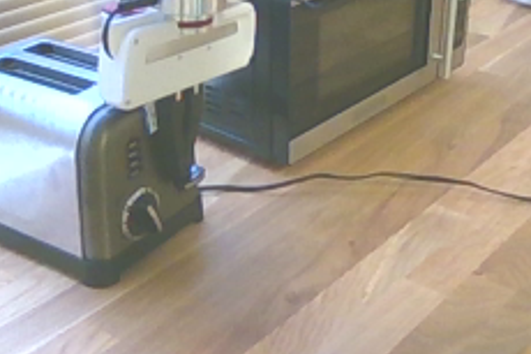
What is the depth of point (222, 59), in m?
0.940
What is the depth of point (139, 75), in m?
0.846
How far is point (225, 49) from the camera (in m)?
0.939
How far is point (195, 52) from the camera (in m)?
0.902
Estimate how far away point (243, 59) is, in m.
0.969
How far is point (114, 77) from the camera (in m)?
0.833
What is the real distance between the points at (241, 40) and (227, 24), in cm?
2.9
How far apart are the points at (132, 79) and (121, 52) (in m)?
0.029
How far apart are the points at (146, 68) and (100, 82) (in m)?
0.043
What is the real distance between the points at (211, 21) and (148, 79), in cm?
8.6
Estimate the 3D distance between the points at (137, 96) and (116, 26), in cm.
6.6
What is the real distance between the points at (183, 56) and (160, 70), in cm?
3.3
